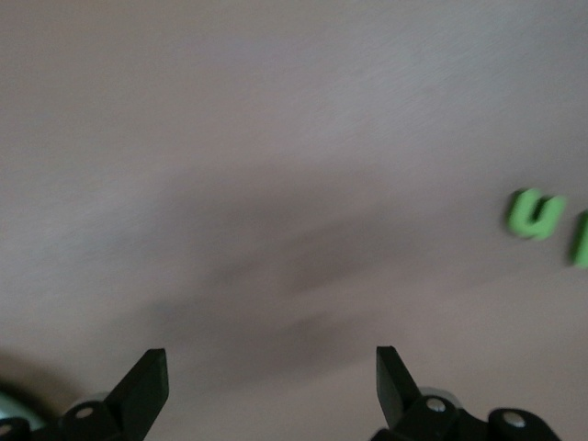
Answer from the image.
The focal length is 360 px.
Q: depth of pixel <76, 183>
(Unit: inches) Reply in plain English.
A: Relative to the camera, pixel <76, 183> sits at a depth of 6.6 in.
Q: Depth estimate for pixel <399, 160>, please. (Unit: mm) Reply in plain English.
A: Along the camera's viewing axis, pixel <399, 160> is 179 mm out.
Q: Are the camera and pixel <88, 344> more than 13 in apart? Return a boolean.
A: False
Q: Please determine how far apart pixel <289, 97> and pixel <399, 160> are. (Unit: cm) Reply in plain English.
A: Going straight from pixel <289, 97> to pixel <399, 160> covers 6.2 cm.
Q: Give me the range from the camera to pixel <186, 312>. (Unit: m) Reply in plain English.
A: Pixel <186, 312> sits 0.185 m from the camera.
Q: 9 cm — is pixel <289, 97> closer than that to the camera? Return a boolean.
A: False
